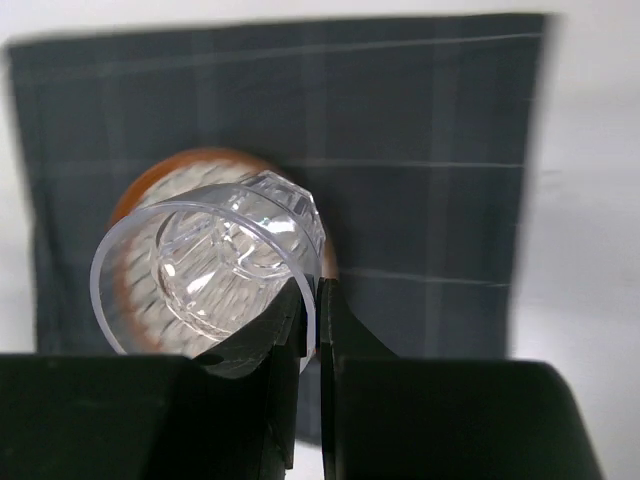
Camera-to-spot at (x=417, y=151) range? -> Looks like 0.295m.
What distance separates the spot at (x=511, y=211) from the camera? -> Depth: 0.286m.
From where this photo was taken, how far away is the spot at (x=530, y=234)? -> Around 0.287m.
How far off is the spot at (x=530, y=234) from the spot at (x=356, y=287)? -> Around 0.138m, point to point.
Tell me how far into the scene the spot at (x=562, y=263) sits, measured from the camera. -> Somewhere near 0.285m.
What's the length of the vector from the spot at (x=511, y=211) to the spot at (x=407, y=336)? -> I get 0.126m.
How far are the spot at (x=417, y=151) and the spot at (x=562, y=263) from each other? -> Best guess: 0.134m.
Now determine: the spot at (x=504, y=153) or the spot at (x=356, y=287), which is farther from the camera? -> The spot at (x=356, y=287) is the more distant one.
